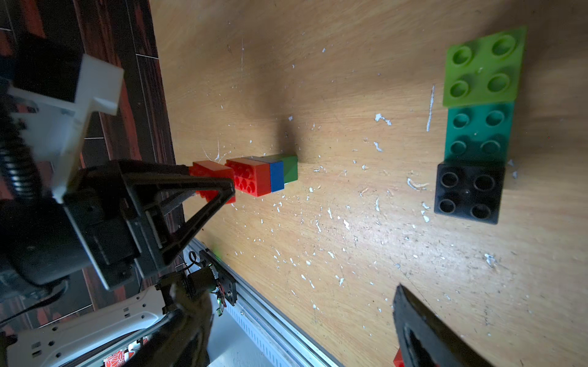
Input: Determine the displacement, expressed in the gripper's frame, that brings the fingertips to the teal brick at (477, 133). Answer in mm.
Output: right: 110 mm; up: 56 mm; forward: 65 mm
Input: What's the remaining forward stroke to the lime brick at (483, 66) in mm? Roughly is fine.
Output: approximately 59 mm
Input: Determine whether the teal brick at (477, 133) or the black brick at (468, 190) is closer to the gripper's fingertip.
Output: the black brick
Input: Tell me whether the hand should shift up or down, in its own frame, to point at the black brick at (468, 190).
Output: up
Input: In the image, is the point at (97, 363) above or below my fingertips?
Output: below
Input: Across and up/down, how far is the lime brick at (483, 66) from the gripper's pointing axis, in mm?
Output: right: 96 mm; up: 90 mm
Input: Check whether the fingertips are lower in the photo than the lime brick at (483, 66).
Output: yes
